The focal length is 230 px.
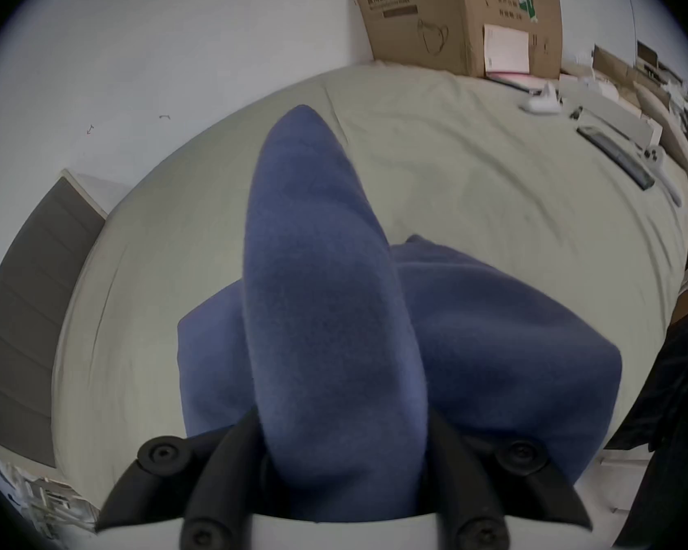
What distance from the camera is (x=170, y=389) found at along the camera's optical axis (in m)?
0.153

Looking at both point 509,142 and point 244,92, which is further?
point 244,92

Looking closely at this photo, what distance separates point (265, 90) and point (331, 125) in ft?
2.292

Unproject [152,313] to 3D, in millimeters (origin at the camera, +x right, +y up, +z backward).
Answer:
(-227, -47, -212)

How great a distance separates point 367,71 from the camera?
575 mm

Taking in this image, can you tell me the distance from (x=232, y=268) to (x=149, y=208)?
44.6cm

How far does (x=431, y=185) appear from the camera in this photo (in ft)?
0.656

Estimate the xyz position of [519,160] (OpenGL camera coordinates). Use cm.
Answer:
(19.8, 12.6, -19.1)

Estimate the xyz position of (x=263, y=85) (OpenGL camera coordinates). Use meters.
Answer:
(-0.323, 0.763, -0.692)

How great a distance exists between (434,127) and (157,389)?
0.444 metres

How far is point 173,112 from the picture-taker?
613 millimetres

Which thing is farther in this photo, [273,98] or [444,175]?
[273,98]

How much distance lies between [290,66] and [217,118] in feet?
1.202

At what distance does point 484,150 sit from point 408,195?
0.415 ft

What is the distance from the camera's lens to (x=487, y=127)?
0.237 meters

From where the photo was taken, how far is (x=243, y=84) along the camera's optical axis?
2.151ft

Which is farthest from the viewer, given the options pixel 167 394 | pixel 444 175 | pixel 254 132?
pixel 254 132

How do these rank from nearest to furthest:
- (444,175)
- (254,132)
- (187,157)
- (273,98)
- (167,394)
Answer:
(167,394)
(444,175)
(254,132)
(187,157)
(273,98)

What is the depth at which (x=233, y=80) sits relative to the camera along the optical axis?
62.7 centimetres

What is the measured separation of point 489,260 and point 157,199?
657mm

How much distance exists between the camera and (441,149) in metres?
0.228

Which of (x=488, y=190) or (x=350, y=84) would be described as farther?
(x=350, y=84)

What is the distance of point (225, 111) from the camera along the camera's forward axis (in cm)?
71.6
